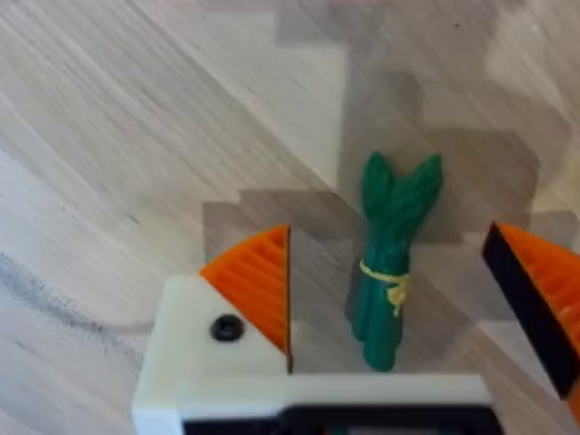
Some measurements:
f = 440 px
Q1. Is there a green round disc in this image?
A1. no

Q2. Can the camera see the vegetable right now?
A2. yes

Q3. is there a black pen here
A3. no

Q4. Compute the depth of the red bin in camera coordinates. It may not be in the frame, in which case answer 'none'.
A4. none

